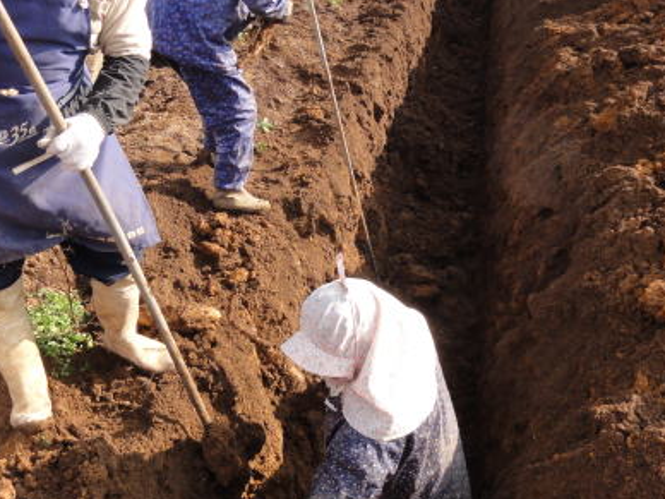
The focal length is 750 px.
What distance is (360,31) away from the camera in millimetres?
8069

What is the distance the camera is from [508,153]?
19.5 ft

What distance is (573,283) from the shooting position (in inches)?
151

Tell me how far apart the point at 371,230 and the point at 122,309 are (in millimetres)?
2880

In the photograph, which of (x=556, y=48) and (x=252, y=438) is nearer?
(x=252, y=438)

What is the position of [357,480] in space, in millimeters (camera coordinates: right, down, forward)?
(83, 778, 2598)

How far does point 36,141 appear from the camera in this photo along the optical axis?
264cm

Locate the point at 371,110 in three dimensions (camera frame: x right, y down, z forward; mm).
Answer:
(345, -1247, 6711)

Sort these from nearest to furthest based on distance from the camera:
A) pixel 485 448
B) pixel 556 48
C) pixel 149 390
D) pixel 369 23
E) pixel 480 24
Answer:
pixel 149 390 → pixel 485 448 → pixel 556 48 → pixel 369 23 → pixel 480 24

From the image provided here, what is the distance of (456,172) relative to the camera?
6.99 meters

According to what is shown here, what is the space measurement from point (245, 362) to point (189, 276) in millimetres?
637

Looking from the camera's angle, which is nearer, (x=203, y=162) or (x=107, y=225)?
(x=107, y=225)

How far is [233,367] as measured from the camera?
146 inches

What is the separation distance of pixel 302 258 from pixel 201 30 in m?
1.52

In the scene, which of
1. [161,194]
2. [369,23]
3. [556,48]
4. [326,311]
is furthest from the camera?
[369,23]

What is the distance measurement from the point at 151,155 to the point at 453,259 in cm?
240

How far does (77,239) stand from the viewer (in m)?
3.01

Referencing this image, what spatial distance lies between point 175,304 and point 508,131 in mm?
3507

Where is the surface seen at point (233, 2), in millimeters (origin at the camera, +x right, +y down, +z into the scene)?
(-573, -1435, 4302)

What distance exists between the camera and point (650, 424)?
283 centimetres

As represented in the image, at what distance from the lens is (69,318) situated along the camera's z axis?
357 cm

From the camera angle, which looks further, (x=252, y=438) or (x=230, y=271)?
(x=230, y=271)

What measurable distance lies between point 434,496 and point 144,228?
60.2 inches
